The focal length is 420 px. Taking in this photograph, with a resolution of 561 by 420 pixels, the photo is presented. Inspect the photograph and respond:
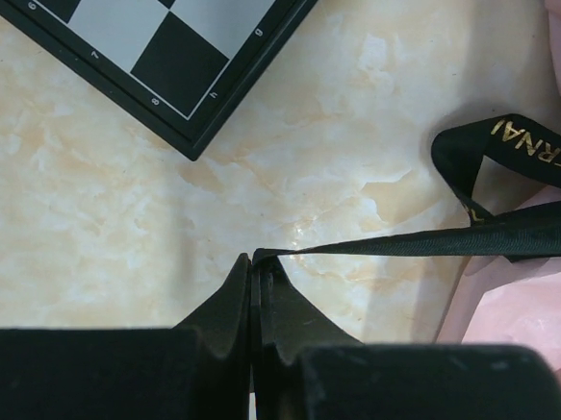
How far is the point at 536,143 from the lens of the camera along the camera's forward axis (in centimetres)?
21.0

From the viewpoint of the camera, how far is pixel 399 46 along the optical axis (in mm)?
210

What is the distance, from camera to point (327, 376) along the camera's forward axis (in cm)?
3.2

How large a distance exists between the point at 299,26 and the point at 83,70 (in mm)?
109

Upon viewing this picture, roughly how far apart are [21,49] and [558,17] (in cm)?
26.8

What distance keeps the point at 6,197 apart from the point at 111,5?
0.446ft

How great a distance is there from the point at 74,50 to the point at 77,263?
131mm

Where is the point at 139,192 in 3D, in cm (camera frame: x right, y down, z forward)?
(-8.3, -1.0, 23.9)

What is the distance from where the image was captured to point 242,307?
0.093 metres

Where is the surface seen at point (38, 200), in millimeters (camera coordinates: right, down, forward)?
(-146, -6, 242)

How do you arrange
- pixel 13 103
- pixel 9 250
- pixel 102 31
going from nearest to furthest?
1. pixel 102 31
2. pixel 13 103
3. pixel 9 250

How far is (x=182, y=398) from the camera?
3.0 cm

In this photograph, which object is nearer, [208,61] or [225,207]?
[208,61]

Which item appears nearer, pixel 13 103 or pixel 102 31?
pixel 102 31

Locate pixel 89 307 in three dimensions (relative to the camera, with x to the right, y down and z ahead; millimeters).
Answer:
(-127, 64, 267)

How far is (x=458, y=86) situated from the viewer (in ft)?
0.710

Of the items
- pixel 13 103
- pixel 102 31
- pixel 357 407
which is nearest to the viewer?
pixel 357 407

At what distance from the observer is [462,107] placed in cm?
22.0

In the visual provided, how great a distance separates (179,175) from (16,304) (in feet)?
0.488

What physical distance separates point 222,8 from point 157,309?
0.185m

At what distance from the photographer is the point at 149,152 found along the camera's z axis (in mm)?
231

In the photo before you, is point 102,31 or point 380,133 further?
point 380,133

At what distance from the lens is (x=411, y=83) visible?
216 millimetres
